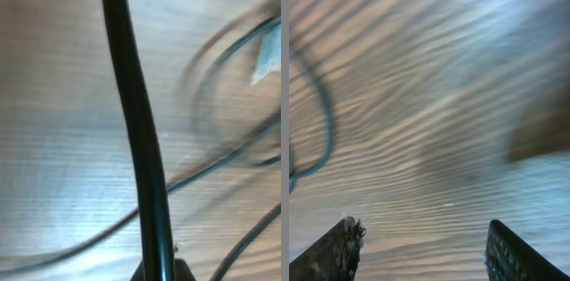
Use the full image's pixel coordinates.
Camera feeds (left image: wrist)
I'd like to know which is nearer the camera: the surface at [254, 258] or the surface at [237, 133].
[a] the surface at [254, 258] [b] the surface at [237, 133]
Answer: b
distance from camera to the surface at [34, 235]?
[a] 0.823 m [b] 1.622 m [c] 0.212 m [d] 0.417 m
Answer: c
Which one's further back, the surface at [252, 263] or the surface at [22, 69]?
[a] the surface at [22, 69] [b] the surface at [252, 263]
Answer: b
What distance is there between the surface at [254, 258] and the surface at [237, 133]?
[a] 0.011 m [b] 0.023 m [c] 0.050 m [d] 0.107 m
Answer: d
